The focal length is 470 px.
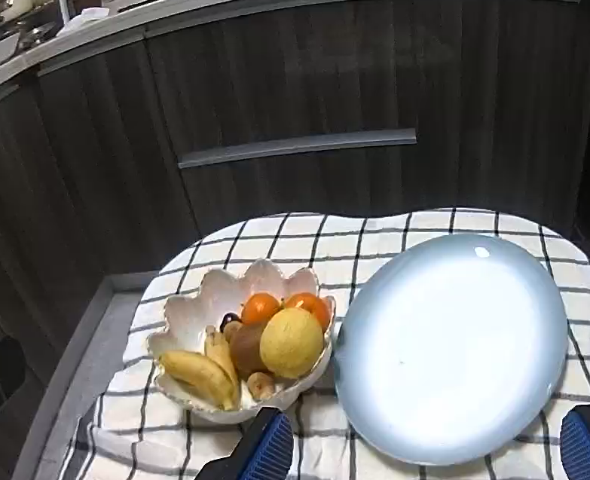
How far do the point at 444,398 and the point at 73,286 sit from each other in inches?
46.50

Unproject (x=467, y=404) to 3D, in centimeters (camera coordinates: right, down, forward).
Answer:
(15.2, 15.0, 38.1)

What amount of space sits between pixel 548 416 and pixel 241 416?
0.28 meters

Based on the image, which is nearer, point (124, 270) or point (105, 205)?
point (105, 205)

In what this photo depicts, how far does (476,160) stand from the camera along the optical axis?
1025mm

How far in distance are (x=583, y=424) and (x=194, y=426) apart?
1.356 ft

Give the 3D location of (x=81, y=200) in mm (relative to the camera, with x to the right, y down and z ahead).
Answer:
(-634, -126, 1254)

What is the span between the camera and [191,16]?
927 mm

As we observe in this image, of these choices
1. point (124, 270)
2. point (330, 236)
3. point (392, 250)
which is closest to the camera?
point (392, 250)

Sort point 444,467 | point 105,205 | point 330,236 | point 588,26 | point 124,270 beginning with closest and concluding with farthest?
point 444,467
point 330,236
point 588,26
point 105,205
point 124,270

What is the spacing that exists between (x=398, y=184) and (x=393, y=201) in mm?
50

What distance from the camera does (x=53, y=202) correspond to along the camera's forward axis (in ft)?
3.88

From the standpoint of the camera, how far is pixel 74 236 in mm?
1278

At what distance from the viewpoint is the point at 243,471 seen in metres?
0.09

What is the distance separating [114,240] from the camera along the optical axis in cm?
133.2

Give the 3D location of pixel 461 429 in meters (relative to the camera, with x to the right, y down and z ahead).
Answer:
(0.140, 0.166, 0.362)

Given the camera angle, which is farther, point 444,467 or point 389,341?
point 389,341

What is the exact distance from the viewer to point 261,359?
0.43m

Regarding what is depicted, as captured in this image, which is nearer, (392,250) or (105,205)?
(392,250)

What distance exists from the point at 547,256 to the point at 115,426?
1.808 feet

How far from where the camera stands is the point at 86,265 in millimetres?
1328

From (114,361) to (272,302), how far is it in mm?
944

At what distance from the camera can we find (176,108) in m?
1.07
